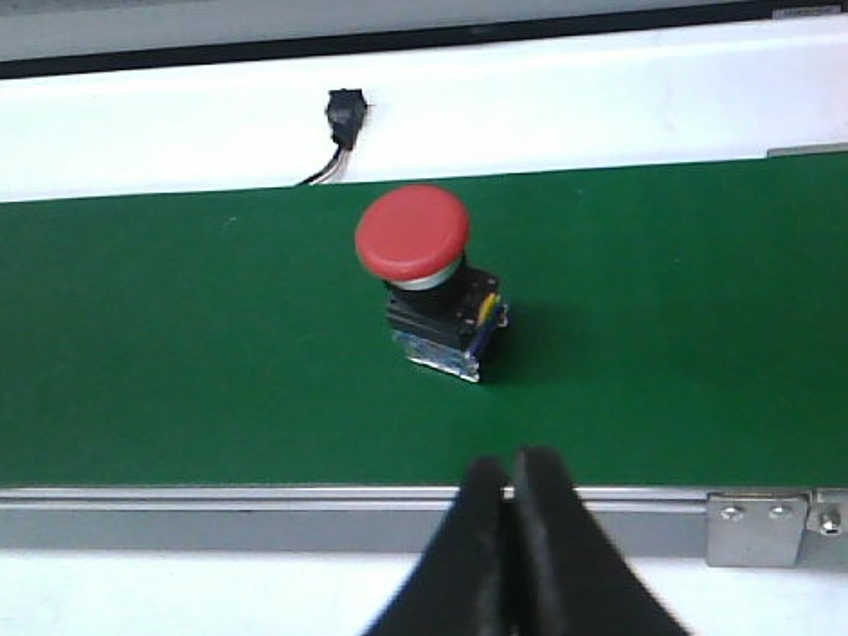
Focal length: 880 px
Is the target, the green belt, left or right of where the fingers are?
Right

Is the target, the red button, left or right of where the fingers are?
Left

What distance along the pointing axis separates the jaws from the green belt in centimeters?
20.4 centimeters

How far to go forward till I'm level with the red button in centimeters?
17.4 centimeters

